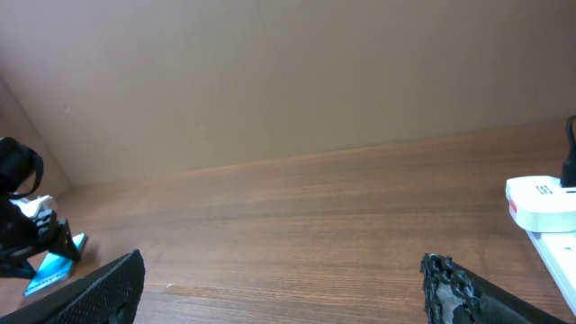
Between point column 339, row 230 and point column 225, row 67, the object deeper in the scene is point column 225, row 67.
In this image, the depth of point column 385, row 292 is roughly 0.290 m.
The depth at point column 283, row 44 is 0.567 m.
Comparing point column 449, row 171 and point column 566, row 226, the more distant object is point column 449, row 171.
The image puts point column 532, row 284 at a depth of 0.257 m.
